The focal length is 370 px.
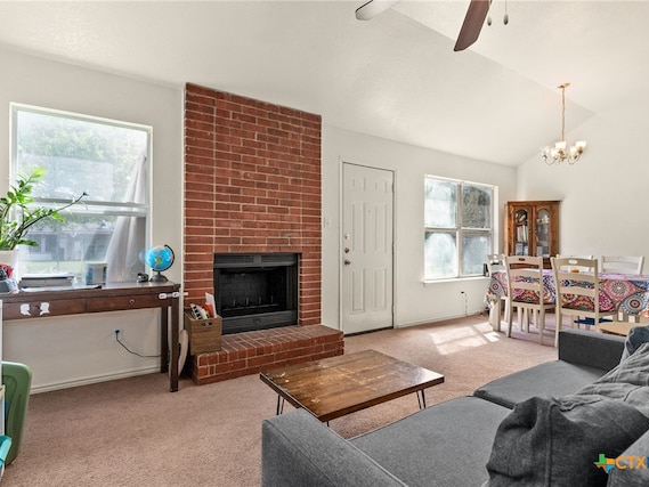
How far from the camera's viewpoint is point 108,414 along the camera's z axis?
7.61 feet

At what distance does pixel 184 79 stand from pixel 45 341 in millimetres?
2292

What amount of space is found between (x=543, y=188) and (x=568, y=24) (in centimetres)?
329

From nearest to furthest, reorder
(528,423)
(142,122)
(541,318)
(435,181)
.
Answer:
(528,423) → (142,122) → (541,318) → (435,181)

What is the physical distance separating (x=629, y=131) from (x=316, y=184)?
4568mm

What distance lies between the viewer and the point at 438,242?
526 centimetres

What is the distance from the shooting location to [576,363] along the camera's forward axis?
202cm

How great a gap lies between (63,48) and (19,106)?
0.52 meters

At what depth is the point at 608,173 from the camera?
208 inches

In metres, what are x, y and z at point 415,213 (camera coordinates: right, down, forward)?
(1.22, -0.40, 4.87)

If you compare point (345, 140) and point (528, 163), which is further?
point (528, 163)

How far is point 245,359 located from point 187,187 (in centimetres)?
153

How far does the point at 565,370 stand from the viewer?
6.23ft

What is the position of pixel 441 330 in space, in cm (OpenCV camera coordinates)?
(146, 108, 453)

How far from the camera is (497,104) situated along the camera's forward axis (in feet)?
14.5

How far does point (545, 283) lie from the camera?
4.03 meters

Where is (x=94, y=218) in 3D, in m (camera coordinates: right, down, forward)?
(-1.85, -0.20, 2.94)

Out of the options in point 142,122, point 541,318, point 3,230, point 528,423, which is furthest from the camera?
point 541,318

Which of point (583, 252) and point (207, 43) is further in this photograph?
point (583, 252)

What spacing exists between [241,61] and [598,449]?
3.21m

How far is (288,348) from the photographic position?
316cm

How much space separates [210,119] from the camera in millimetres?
3254

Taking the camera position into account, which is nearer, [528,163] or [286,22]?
[286,22]
